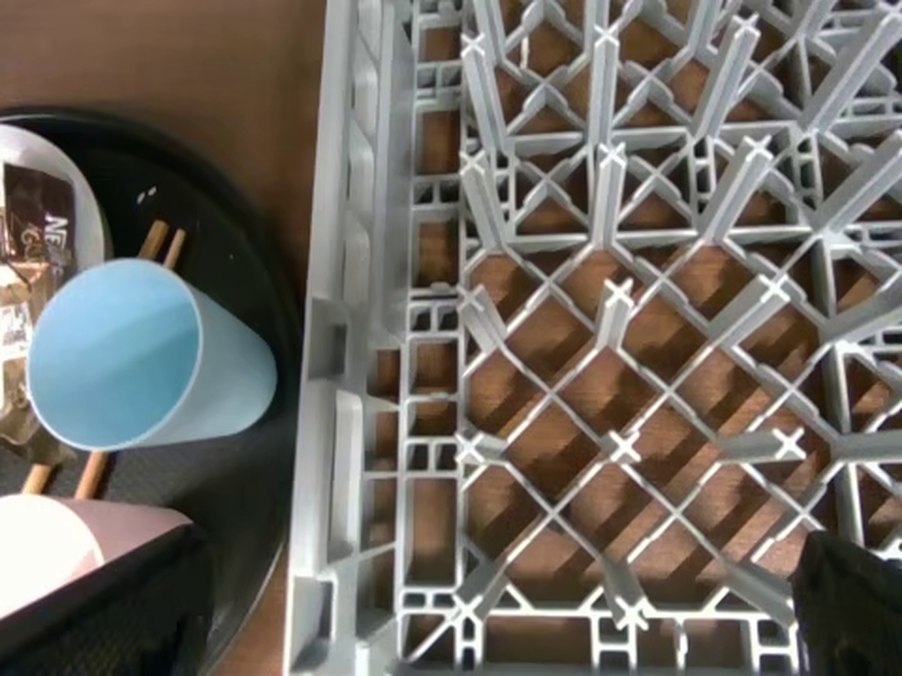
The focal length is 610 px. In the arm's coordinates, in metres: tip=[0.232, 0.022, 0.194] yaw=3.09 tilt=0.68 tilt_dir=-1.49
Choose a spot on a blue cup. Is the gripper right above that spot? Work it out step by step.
Blue cup: at (134, 357)
Where the gripper would land: (544, 515)
Gap right in the picture ~ -0.194 m
Gap up in the picture ~ 0.070 m
Picture right, in the arm's axes = (cos(yaw), sin(yaw)) = (cos(3.09), sin(3.09)) = (-0.999, 0.052)
Picture up, in the arm's axes = (-sin(yaw), cos(yaw)) = (-0.052, -0.999)
Move = gap right * picture right + gap up * picture up = -0.194 * (-0.999, 0.052) + 0.070 * (-0.052, -0.999) = (0.190, -0.080) m
New position = tip + move = (0.232, 0.022) + (0.190, -0.080) = (0.422, -0.058) m
Length of the move = sqrt(0.190**2 + (-0.080)**2) = 0.206 m
Lined up (within 0.02 m)? 0.206 >= 0.02, so no
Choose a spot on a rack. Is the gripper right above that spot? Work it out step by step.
Rack: at (696, 282)
Where the gripper would land: (544, 515)
Gap right in the picture ~ 0.075 m
Gap up in the picture ~ 0.113 m
Picture right, in the arm's axes = (cos(yaw), sin(yaw)) = (cos(3.09), sin(3.09)) = (-0.999, 0.052)
Picture up, in the arm's axes = (-sin(yaw), cos(yaw)) = (-0.052, -0.999)
Move = gap right * picture right + gap up * picture up = 0.075 * (-0.999, 0.052) + 0.113 * (-0.052, -0.999) = (-0.081, -0.109) m
New position = tip + move = (0.232, 0.022) + (-0.081, -0.109) = (0.151, -0.087) m
Length of the move = sqrt((-0.081)**2 + (-0.109)**2) = 0.136 m
Lined up (within 0.02 m)? 0.136 >= 0.02, so no
